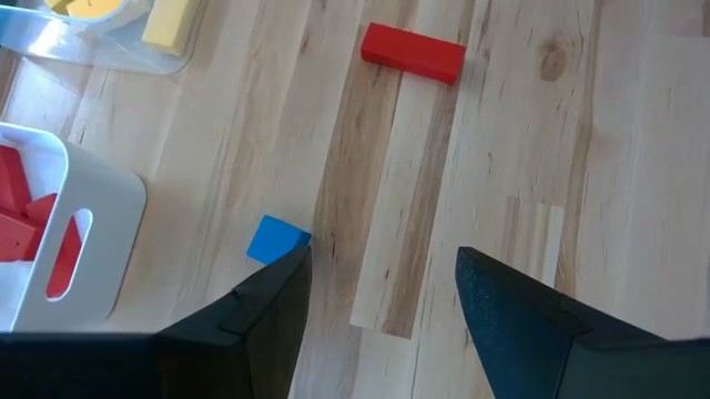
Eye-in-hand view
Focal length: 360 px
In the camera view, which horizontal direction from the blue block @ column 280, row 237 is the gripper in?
right

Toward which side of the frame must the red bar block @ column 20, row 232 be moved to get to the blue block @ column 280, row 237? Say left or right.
right

